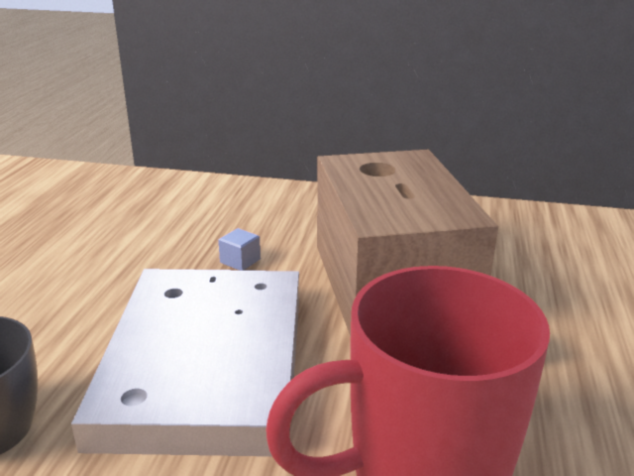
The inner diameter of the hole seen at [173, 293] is 1.2 centimetres.
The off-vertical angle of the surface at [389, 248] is 0°.
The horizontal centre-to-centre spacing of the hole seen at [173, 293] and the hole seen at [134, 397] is 9.8 centimetres.
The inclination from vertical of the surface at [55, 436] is 90°.
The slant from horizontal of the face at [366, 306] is 90°.
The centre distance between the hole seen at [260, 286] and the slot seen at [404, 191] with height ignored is 9.9 centimetres.
